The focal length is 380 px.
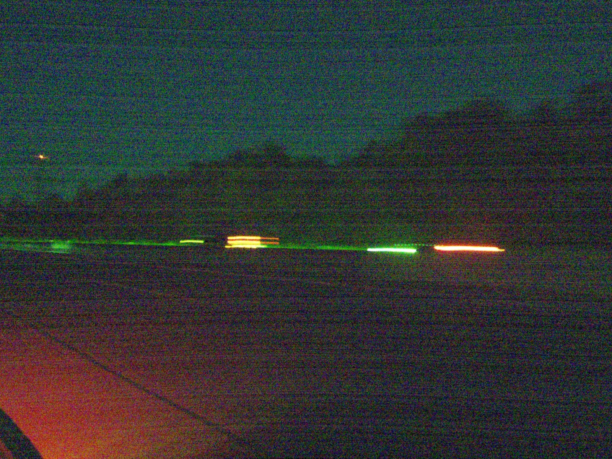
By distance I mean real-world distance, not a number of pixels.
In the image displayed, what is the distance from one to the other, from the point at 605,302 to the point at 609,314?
126 centimetres

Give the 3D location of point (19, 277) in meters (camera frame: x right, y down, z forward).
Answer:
(-10.99, 1.77, 14.50)

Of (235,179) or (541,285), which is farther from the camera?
(235,179)

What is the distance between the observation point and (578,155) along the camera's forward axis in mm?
26077

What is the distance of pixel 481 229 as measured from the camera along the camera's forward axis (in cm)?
3115

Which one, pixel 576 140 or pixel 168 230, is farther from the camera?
pixel 168 230

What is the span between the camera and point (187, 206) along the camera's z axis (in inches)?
2336

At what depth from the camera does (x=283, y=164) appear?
51542mm

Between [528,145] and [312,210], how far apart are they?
20.3m

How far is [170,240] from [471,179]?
4675 centimetres

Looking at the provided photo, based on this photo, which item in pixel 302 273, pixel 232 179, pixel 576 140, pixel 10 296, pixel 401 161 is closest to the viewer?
pixel 10 296

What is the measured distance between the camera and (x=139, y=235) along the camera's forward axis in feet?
224

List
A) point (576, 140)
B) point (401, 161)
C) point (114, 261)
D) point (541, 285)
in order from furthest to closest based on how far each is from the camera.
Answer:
point (401, 161) > point (576, 140) > point (114, 261) > point (541, 285)

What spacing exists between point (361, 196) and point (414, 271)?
27.8 m

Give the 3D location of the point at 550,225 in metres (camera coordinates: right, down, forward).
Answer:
(17.28, -0.31, 27.20)

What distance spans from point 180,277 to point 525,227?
24339 mm

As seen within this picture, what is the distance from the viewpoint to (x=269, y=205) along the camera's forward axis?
1962 inches

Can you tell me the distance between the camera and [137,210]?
71250 millimetres

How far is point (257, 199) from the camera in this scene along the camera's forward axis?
5002 cm

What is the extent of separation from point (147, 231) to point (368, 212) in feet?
146

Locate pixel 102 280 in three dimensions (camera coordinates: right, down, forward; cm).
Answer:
(-686, 168, 1281)

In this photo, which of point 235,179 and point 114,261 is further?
point 235,179

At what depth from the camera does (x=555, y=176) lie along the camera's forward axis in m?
26.5
